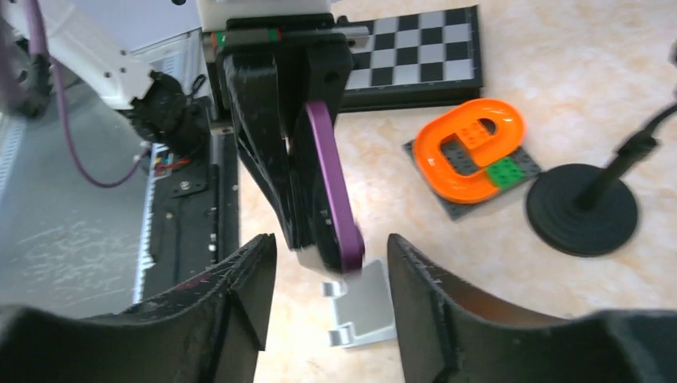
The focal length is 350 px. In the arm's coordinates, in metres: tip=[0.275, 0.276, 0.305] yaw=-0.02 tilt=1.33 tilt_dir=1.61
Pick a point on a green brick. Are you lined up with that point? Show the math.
Green brick: at (506, 175)
Where the gripper would land if lowered straight down: (329, 241)
Error right in the picture ≈ 0.151 m
Error up in the picture ≈ 0.153 m
Picture right, in the arm's axes = (cos(yaw), sin(yaw)) = (cos(-0.02), sin(-0.02)) = (1.000, -0.020)
Picture up, in the arm's axes = (-sin(yaw), cos(yaw)) = (0.020, 1.000)
Move = error right × picture right + error up × picture up = 0.151 × (1.000, -0.020) + 0.153 × (0.020, 1.000) = (0.154, 0.150) m
Target = tip + move = (0.275, 0.276) + (0.154, 0.150) = (0.429, 0.426) m
Distance to move = √(0.154² + 0.150²) = 0.215 m
Lined up (within 0.02 m)? 0.215 ≥ 0.02, so no
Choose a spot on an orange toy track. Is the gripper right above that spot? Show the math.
Orange toy track: at (461, 189)
Where the gripper would land if lowered straight down: (329, 241)
Error right in the picture ≈ 0.099 m
Error up in the picture ≈ 0.144 m
Picture right, in the arm's axes = (cos(yaw), sin(yaw)) = (cos(-0.02), sin(-0.02)) = (1.000, -0.020)
Picture up, in the arm's axes = (-sin(yaw), cos(yaw)) = (0.020, 1.000)
Move = error right × picture right + error up × picture up = 0.099 × (1.000, -0.020) + 0.144 × (0.020, 1.000) = (0.102, 0.142) m
Target = tip + move = (0.275, 0.276) + (0.102, 0.142) = (0.377, 0.418) m
Distance to move = √(0.102² + 0.142²) = 0.175 m
Lined up (within 0.02 m)? 0.175 ≥ 0.02, so no
